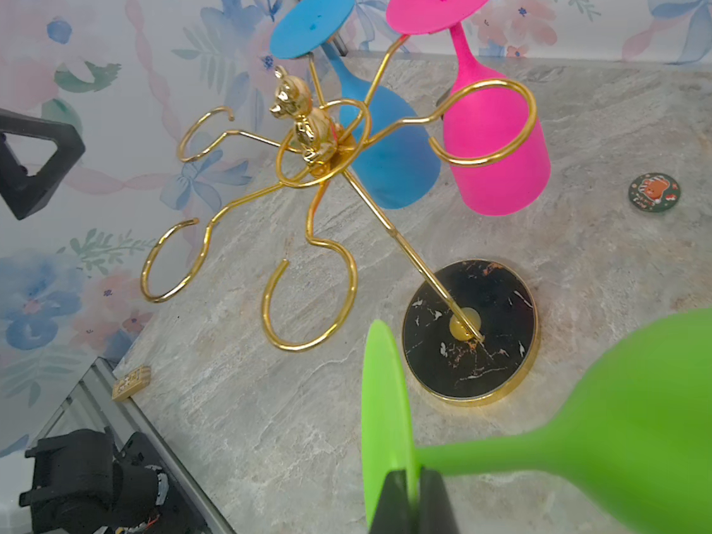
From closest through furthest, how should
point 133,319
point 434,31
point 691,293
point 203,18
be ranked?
point 434,31
point 691,293
point 203,18
point 133,319

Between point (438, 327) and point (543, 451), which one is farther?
point (438, 327)

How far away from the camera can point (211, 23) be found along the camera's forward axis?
2.518 feet

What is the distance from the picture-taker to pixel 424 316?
484 mm

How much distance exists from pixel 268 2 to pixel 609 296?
77.1 centimetres

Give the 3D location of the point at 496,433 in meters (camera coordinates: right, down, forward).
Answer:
(0.140, 0.153, 0.409)

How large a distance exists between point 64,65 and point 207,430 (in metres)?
0.515

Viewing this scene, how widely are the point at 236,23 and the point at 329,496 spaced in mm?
741

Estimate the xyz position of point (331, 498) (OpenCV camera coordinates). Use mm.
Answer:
(-22, 229, 469)

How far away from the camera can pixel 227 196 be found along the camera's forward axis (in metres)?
0.888

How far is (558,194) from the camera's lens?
48.6cm

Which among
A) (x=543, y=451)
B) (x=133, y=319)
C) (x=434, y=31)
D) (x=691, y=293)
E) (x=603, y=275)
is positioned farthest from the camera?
(x=133, y=319)

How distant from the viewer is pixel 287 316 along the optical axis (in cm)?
63.0

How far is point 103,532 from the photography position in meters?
0.623

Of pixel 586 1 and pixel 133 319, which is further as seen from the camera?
pixel 133 319

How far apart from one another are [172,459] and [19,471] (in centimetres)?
17.4

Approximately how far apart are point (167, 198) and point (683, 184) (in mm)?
793

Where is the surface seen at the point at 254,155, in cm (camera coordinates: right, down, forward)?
(-19.8, -21.4, 90.0)

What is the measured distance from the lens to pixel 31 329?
739 mm

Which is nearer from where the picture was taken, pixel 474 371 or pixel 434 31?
pixel 434 31

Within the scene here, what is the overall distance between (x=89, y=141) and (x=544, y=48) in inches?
27.76

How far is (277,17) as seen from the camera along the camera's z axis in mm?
839

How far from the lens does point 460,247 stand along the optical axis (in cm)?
52.6
